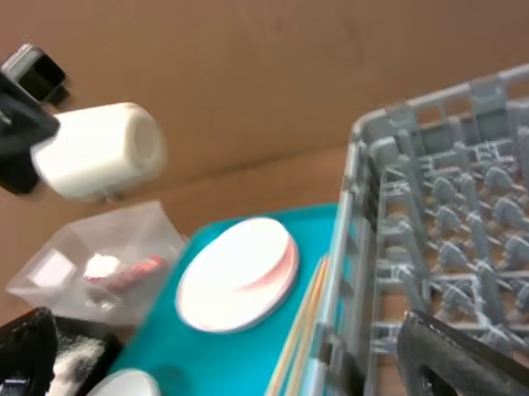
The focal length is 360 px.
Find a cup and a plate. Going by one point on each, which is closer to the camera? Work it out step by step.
Cup: pixel (103, 149), depth ≈ 27.1 cm
Plate: pixel (236, 275), depth ≈ 48.5 cm
Comparison: 27.1 < 48.5
Answer: cup
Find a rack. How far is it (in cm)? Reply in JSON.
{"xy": [471, 186], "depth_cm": 40.9}
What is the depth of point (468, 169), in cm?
43.5
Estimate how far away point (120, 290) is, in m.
0.55
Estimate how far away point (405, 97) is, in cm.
57.7
